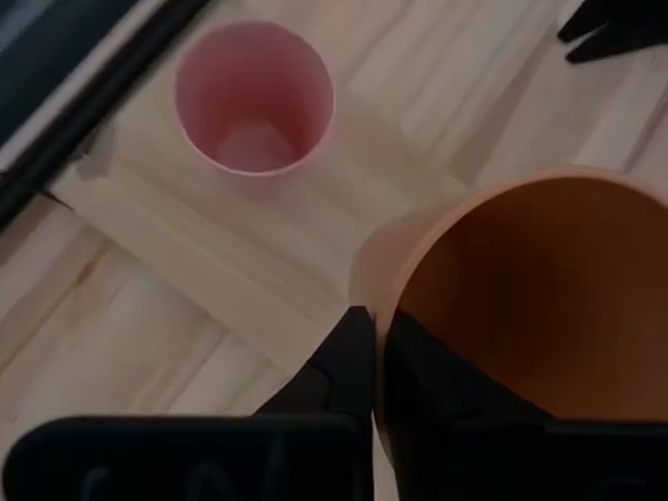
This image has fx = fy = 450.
### Is it the case that the surface at [576, 234] is closer to the camera than the surface at [7, 285]?
yes

### Depth to the surface at [663, 141], please. Round it.
approx. 0.44 m

### The surface at [309, 333] is how far from the camera? Round it.
approx. 0.33 m

### At what distance from the camera does the surface at [319, 358] appear? Round it.
approx. 0.08 m

### What is the distance between the surface at [576, 234] and the surface at [116, 96], measured point to point? Round it.
approx. 0.33 m

### Can you tell how far the surface at [376, 183] is from the camera? Round it.
approx. 0.35 m

